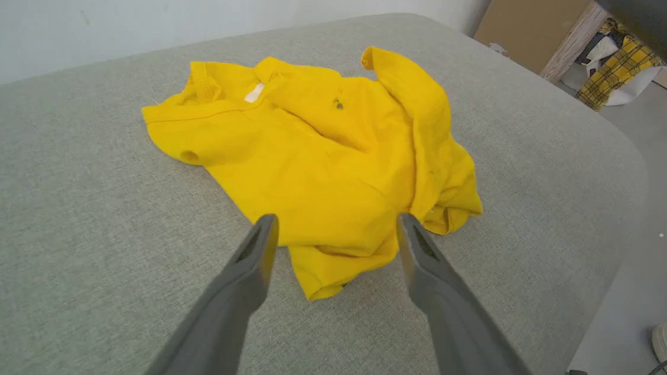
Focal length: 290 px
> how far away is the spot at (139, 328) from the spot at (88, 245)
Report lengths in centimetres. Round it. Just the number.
6
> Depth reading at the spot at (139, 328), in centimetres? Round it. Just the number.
15
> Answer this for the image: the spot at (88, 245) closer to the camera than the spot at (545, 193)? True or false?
True
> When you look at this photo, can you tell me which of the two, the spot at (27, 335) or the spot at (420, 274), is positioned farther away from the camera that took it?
spot at (27, 335)
